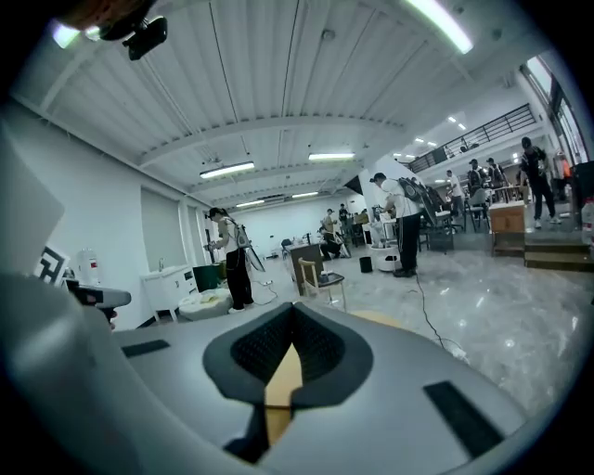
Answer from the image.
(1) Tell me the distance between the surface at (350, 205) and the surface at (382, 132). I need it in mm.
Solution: About 2895 mm.
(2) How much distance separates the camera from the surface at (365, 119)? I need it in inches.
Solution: About 83.1 in from the camera.
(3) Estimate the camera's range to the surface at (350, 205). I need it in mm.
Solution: Its depth is about 5093 mm.
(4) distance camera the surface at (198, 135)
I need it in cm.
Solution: About 169.9 cm.
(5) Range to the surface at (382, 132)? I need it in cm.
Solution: It's about 248.6 cm away.
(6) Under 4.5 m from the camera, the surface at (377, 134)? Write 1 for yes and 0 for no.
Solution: 1
